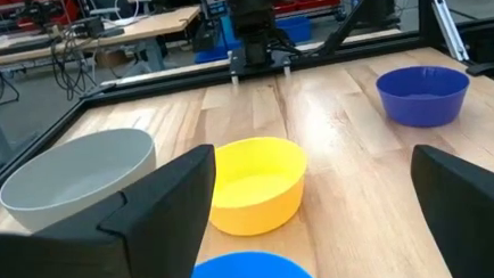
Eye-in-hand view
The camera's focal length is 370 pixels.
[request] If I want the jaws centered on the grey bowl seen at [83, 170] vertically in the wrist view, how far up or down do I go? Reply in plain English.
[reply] 18.4 cm down.
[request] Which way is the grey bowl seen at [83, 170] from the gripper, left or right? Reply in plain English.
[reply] From what I can see, left.
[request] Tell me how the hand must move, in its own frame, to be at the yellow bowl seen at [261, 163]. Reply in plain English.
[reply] You'd move 3.6 cm left, 15.3 cm down and 26.9 cm forward.
